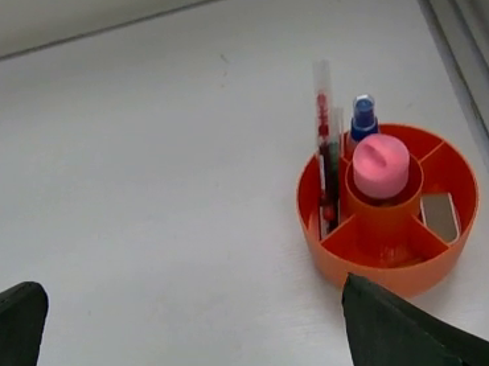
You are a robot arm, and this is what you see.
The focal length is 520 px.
**Identify whether the orange cup at <387, 274> is left or right of the gripper in the image.**
right

**How much reach is still needed along the approach axis to get level with the orange cup at <387, 274>, in metres?**
0.154m

